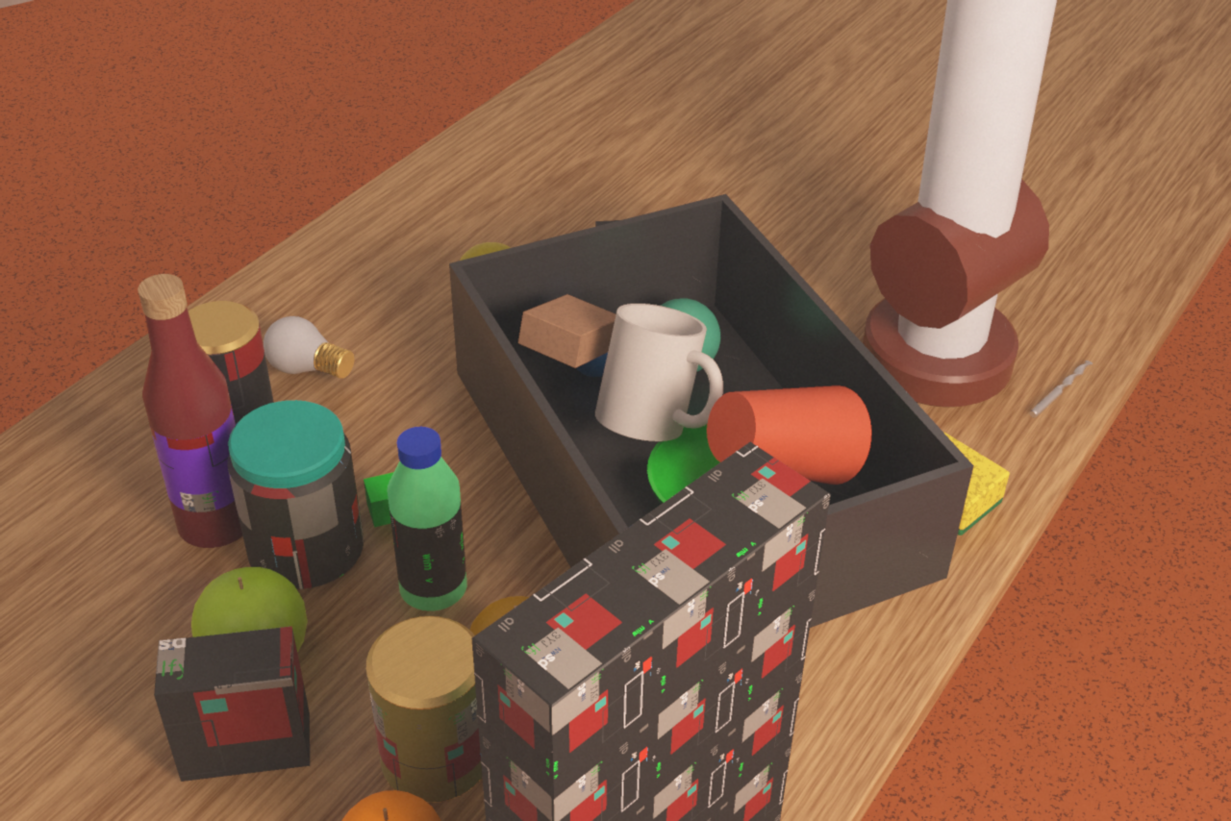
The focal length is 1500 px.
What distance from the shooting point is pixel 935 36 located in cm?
180.1

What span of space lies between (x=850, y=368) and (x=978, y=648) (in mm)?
1029

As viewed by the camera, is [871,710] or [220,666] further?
[871,710]

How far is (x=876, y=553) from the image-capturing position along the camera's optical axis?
3.565 feet

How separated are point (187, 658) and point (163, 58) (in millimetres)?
2625

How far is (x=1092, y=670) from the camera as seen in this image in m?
2.065

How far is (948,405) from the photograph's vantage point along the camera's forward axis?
129.1cm

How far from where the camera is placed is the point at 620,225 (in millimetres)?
1287

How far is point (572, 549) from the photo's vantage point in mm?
1133

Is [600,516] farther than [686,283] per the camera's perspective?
No

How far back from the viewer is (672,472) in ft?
3.965

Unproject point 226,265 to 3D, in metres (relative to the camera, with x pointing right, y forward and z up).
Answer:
(-0.711, 2.735, 0.265)

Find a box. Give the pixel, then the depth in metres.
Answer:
(233,703), 0.958 metres

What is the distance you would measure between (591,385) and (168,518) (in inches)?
14.63

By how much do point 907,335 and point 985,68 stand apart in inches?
10.57

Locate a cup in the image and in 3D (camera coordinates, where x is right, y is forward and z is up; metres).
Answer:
[795,429], at (0.130, 1.078, -0.014)

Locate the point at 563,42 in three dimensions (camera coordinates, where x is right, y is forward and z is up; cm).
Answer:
(-11.9, 338.2, 83.2)

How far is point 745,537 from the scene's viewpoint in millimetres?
757

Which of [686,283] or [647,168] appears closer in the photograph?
[686,283]
